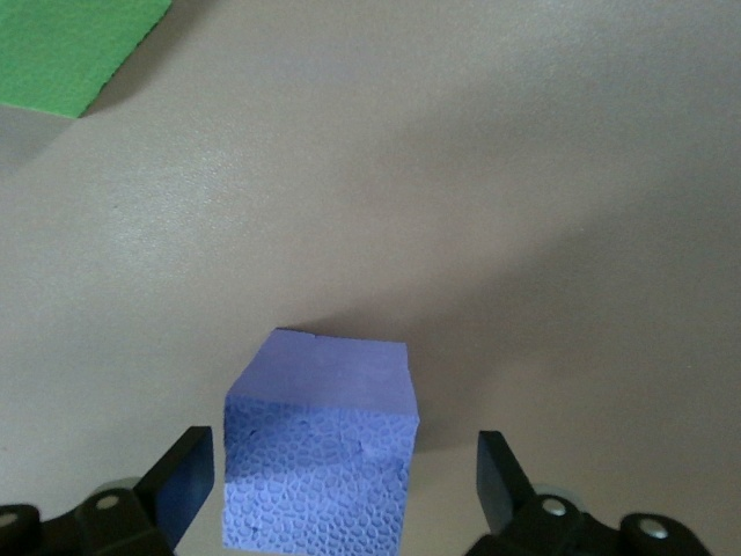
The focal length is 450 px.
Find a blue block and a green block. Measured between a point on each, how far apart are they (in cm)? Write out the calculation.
Blue block: pixel (320, 414), depth ≈ 13.7 cm
Green block: pixel (63, 46), depth ≈ 14.3 cm
Offset in the image plane ≈ 14.2 cm
Depth offset = 14.3 − 13.7 = 0.6 cm
Total distance = √(offset in the image plane² + depth offset²) = √(14.2² + 0.6²) = 14.2 cm
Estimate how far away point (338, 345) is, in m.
0.187
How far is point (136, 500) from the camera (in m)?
0.105
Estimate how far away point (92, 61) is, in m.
0.157
